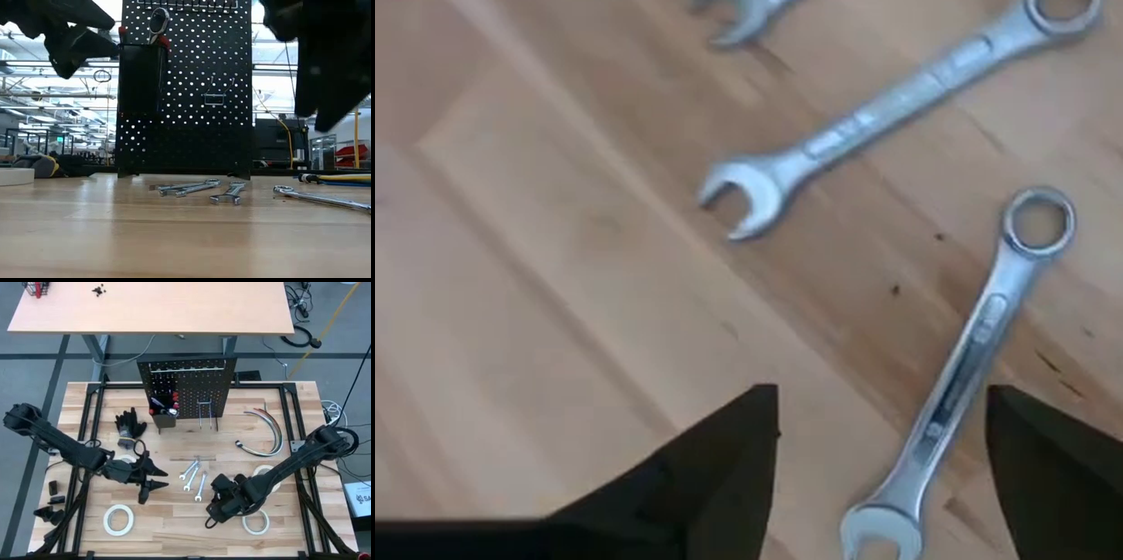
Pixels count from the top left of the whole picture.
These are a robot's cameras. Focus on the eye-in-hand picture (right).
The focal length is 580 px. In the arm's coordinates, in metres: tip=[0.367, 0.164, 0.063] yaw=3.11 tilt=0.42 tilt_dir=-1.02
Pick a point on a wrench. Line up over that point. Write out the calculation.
Wrench: at (962, 398)
Where the gripper would land: (914, 362)
Gap right in the picture ≈ 0.013 m
Gap up in the picture ≈ -0.010 m
Picture right, in the arm's axes = (cos(yaw), sin(yaw)) = (cos(3.11), sin(3.11)) = (-1.000, 0.032)
Picture up, in the arm's axes = (-sin(yaw), cos(yaw)) = (-0.032, -1.000)
Move = gap right · picture right + gap up · picture up = 0.013 · (-1.000, 0.032) + (-0.010) · (-0.032, -1.000) = (-0.013, 0.010) m
New position = tip + move = (0.367, 0.164) + (-0.013, 0.010) = (0.354, 0.174) m
Length of the move = √((-0.013)² + 0.010²) = 0.016 m
Lined up already (within 0.02 m)? 0.016 < 0.02, so yes
